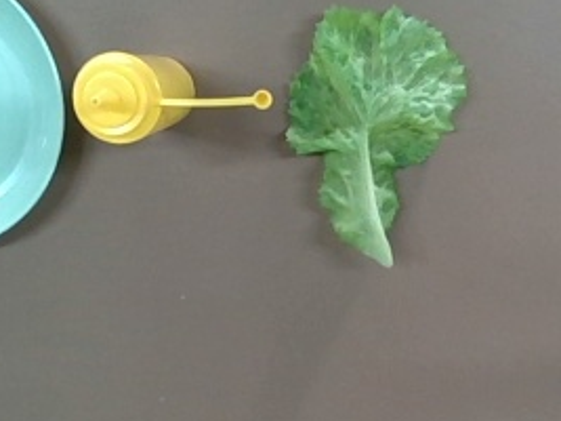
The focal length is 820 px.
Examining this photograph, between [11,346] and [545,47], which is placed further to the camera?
[11,346]

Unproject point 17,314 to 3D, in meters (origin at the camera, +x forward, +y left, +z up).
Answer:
(0.605, 0.195, -0.078)

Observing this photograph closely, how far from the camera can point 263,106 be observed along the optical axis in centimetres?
55.5

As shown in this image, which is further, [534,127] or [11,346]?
[11,346]

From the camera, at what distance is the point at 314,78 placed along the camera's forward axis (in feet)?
1.84

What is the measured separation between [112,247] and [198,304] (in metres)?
0.07

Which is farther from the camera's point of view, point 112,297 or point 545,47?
point 112,297

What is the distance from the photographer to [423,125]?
55.7 cm

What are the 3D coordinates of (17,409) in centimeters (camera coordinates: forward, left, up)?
(61.8, 20.2, -15.3)

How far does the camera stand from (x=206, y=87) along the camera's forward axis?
57.4 cm

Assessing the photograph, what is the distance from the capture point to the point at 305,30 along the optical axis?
566mm

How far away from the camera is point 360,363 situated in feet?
1.98

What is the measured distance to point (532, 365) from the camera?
23.69 inches

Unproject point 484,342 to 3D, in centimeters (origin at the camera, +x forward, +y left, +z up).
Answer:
(59.9, -15.2, -9.8)

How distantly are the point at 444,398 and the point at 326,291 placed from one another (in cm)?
12.4

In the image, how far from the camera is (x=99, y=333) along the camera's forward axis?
60.6 cm

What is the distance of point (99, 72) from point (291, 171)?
0.626 feet

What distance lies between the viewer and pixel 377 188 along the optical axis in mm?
565

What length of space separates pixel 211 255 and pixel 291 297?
66 mm

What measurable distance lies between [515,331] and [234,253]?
217mm

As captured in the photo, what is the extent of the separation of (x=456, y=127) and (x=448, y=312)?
0.14 metres
